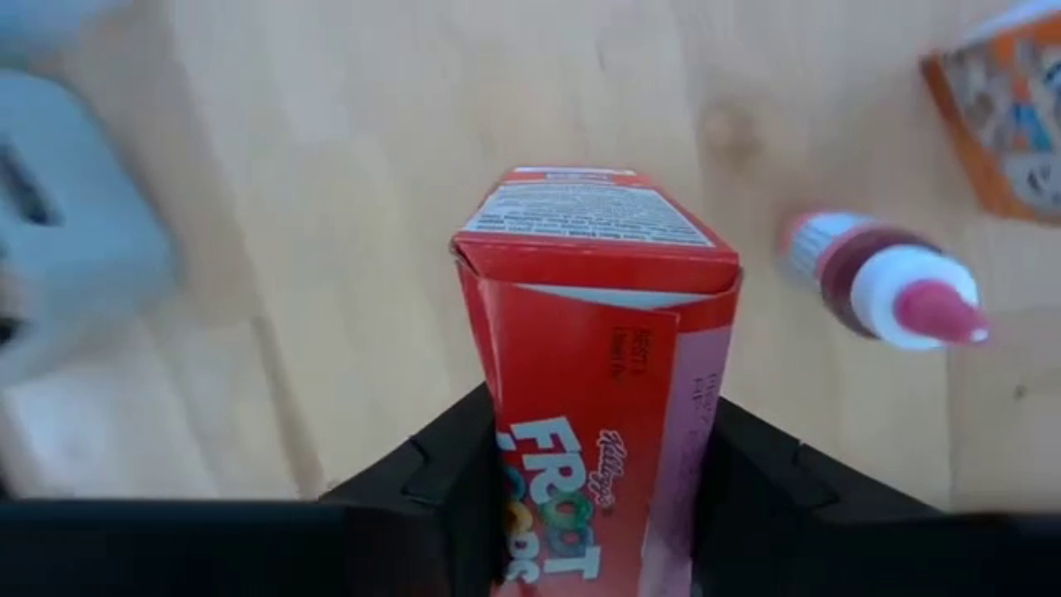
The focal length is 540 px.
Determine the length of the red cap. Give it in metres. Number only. 0.022
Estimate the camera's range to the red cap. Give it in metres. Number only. 0.136
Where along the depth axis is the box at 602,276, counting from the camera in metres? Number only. 0.068
